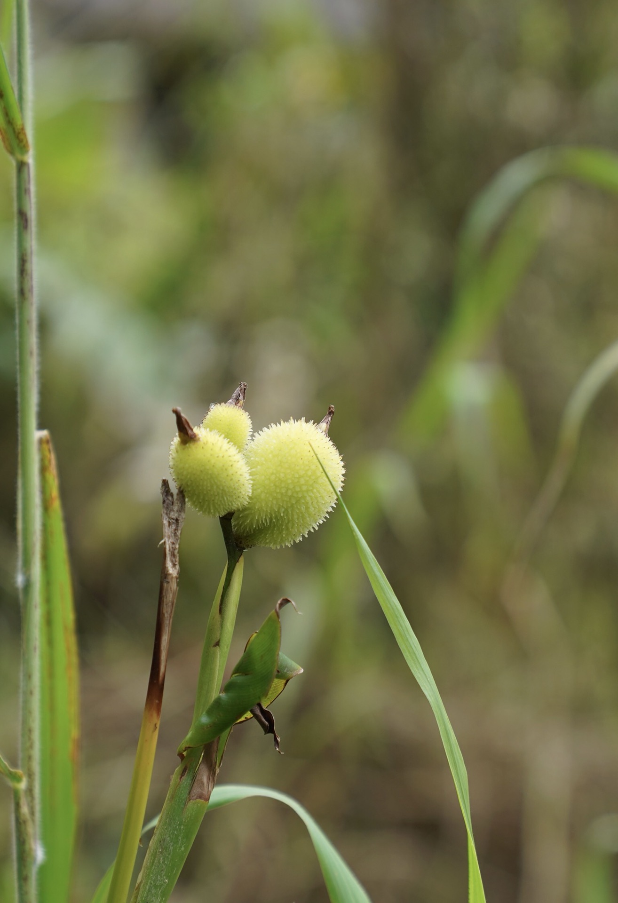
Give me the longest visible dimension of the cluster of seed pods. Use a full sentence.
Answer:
Along its longest axis, the cluster of seed pods measures 35 millimeters.
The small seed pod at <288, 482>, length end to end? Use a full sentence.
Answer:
Physically, the small seed pod at <288, 482> is about 31 millimeters in length.
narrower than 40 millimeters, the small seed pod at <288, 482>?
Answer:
Yes
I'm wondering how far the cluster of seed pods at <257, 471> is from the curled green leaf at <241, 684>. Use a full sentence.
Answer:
The cluster of seed pods at <257, 471> lies at a distance from the curled green leaf at <241, 684> of about 47 millimeters.
